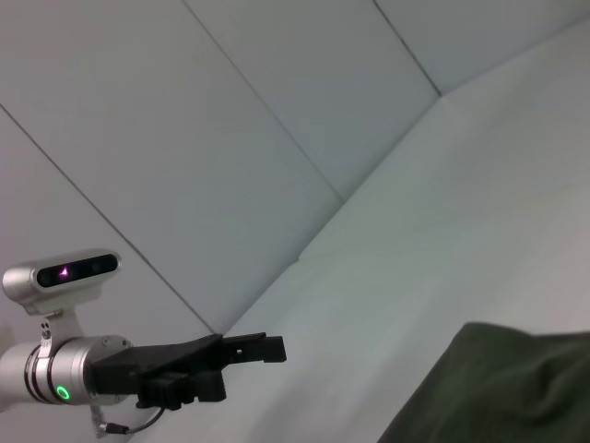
1. How far from the camera would you say point (507, 33) is? Tell me briefly.
Maybe 1150 mm.
2. Which has more distance from the camera: point (369, 201) or point (479, 197)? Tell me briefly.
Point (369, 201) is further.
3. depth of point (276, 235)
Tell me briefly.
Estimated at 1089 mm.
4. Along the viewing direction, how far away is point (407, 180)? Tell me briefly.
Close to 982 mm.
5. depth check: point (180, 82) vs point (398, 245), which is farther
Tell me briefly.
Farther: point (180, 82)
6. Judging from the image, how far is point (180, 82) from point (407, 180)? Tell me briefly.
About 455 mm.
7. How far is point (507, 33) to point (369, 201)? Tell me briefly.
I'd say 465 mm.
8. How far would I have to move to get from point (398, 245) to point (276, 235) in a straight line? Tell me briefly.
379 mm
